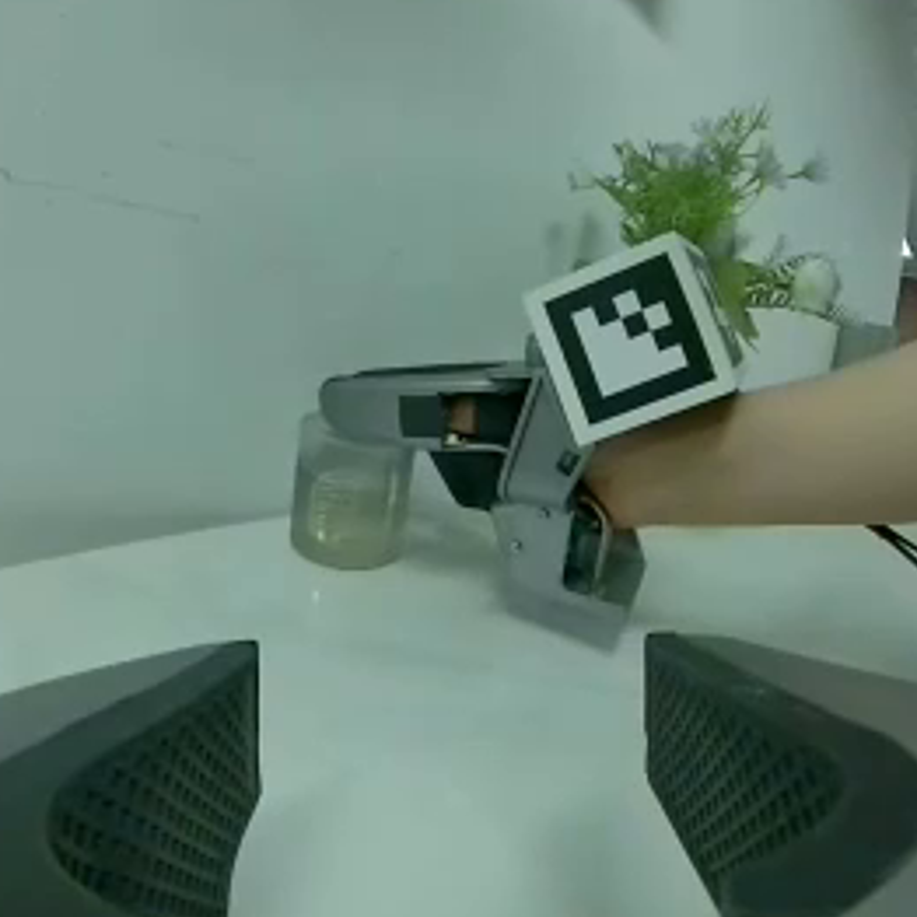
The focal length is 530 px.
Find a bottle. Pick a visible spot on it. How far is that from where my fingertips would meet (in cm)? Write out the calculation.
Where the fingertips would meet: at (491, 631), depth ≈ 11.0 cm
Bottle: at (351, 491), depth ≈ 27.4 cm
Ahead = object depth − fingertip depth = 27.4 − 11.0 = 16.4 cm
Right of the fingertips ≈ -6.3 cm
Down from the fingertips ≈ 0.1 cm
Straight-line distance = √(ahead² + right² + down²) = √(16.4² + (-6.3)² + 0.1²) = 17.6 cm
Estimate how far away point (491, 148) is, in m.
0.375
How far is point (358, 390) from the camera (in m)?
0.267
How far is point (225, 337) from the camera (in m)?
0.288
